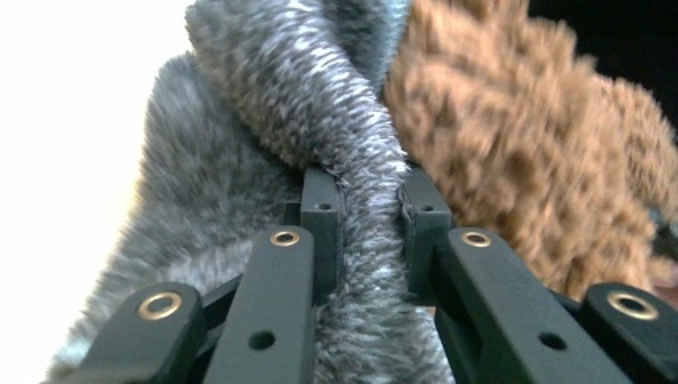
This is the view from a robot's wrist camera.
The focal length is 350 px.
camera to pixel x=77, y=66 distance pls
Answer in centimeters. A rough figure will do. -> 21
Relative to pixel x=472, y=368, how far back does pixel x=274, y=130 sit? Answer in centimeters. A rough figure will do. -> 4
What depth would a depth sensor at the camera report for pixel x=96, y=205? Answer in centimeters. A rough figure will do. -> 17
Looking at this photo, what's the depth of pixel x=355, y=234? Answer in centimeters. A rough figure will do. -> 9
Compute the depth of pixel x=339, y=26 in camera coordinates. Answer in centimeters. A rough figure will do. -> 10
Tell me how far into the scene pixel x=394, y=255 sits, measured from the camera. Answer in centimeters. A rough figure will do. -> 8
